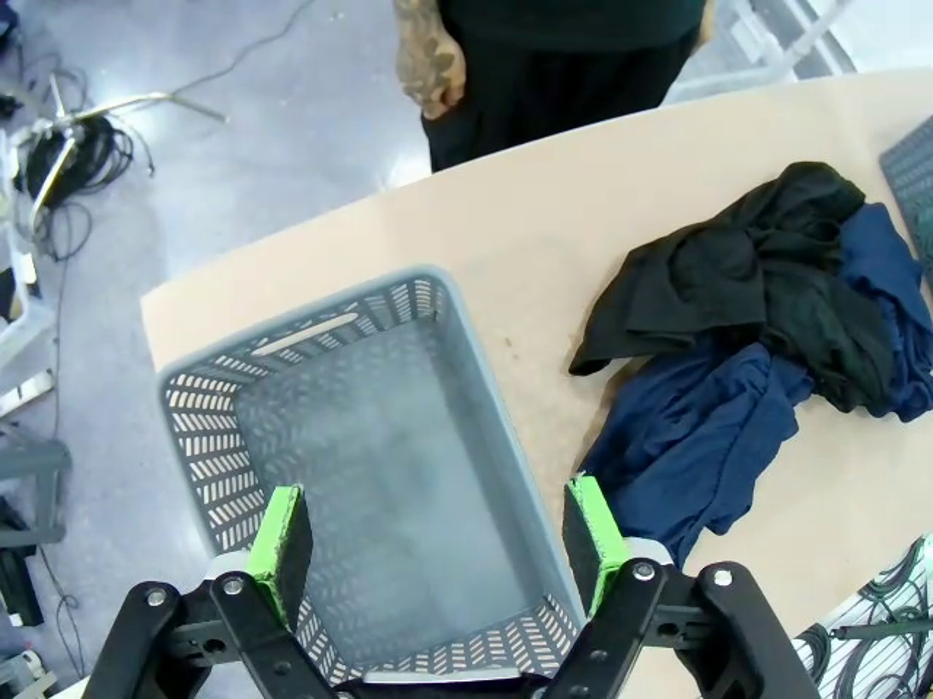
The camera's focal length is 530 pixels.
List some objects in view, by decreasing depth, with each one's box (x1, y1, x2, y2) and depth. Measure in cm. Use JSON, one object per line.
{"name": "black cable coil", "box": [15, 116, 134, 262], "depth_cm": 134.3}
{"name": "metal stand", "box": [0, 71, 229, 236], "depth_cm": 115.4}
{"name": "gray plastic stool", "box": [0, 424, 71, 549], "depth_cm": 109.0}
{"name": "black cloth", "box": [423, 22, 698, 172], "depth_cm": 61.4}
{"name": "black cable coil", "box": [797, 623, 831, 687], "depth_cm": 57.6}
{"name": "gray plastic basket", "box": [162, 268, 583, 683], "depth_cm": 43.6}
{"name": "black cloth", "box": [570, 163, 894, 412], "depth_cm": 39.5}
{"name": "navy blue cloth", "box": [840, 204, 933, 422], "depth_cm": 37.7}
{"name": "navy blue cloth", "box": [582, 342, 813, 566], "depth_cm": 36.5}

